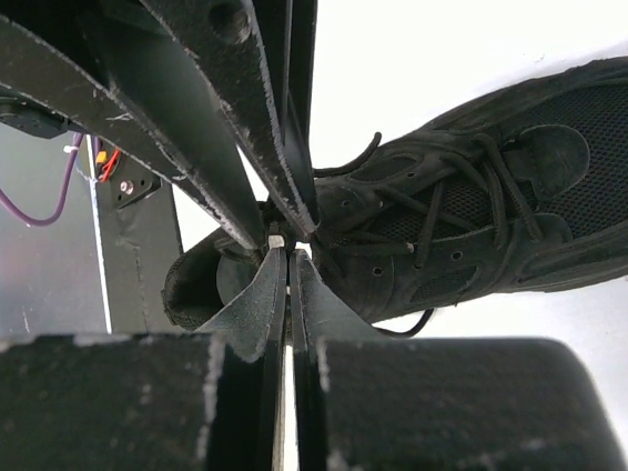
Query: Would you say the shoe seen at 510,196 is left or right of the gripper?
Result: right
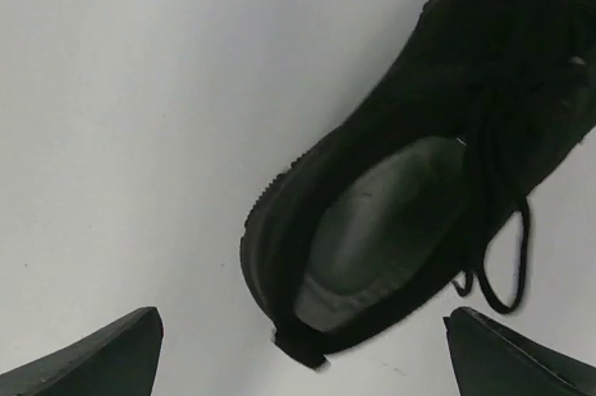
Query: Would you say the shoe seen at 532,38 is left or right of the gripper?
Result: right
